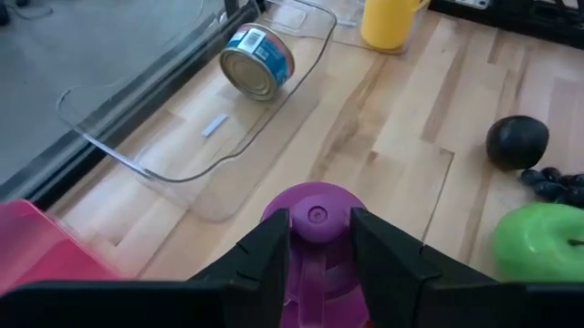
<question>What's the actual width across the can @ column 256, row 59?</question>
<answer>8 cm</answer>
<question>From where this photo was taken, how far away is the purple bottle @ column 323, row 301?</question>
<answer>10 cm</answer>
